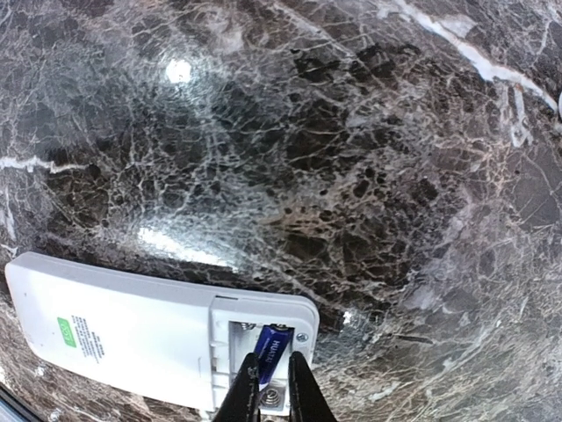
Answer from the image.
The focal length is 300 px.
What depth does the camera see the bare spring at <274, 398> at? 10.2 cm
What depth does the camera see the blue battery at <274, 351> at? 9.2 cm
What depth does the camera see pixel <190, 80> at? 8.9 cm
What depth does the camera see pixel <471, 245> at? 9.0 cm
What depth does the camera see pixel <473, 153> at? 8.3 cm
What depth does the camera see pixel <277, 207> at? 9.6 cm
